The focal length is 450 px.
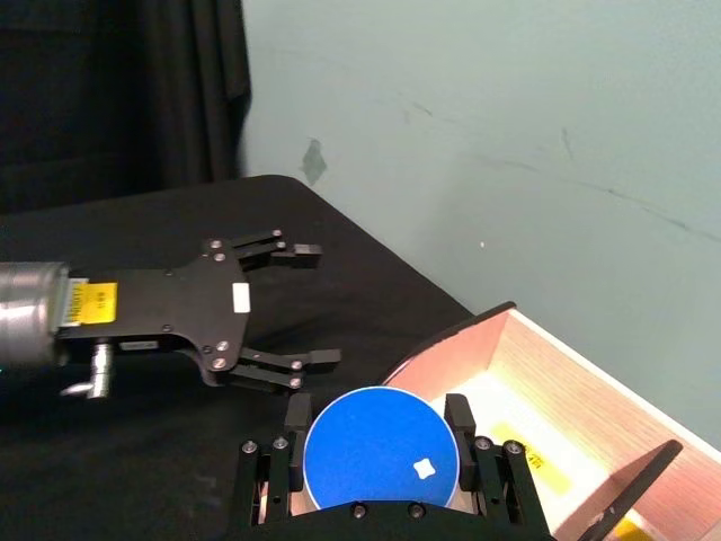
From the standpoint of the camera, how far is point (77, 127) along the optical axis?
731 mm

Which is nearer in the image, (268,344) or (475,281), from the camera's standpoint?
(268,344)

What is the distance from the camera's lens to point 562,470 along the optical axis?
248mm

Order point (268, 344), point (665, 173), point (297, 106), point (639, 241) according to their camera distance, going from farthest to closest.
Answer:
point (297, 106), point (268, 344), point (639, 241), point (665, 173)

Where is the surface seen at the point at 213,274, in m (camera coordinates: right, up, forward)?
(-0.086, -0.002, 0.264)

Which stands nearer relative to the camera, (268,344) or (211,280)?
(211,280)

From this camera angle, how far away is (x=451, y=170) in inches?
18.59

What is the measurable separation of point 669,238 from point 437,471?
291 millimetres

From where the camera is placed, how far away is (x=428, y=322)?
473 millimetres

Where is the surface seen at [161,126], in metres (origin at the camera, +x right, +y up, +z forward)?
(-0.359, 0.264, 0.809)

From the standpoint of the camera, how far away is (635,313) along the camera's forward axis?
0.35 meters

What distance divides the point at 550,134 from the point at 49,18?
28.78 inches

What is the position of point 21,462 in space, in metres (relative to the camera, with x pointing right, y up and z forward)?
(-0.231, -0.132, 0.304)

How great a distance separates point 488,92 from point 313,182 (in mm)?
359

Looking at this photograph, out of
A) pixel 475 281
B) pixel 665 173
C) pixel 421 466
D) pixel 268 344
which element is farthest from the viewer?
pixel 475 281

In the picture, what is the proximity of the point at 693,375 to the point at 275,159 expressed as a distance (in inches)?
26.65

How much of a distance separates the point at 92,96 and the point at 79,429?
62.0 centimetres

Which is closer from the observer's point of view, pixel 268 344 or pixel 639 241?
pixel 639 241

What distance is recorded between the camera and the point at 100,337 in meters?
0.23

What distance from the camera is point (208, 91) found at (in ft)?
2.57

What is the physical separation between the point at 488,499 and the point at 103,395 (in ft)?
0.62

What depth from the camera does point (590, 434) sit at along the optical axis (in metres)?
0.25

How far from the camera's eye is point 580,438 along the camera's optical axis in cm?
25.7
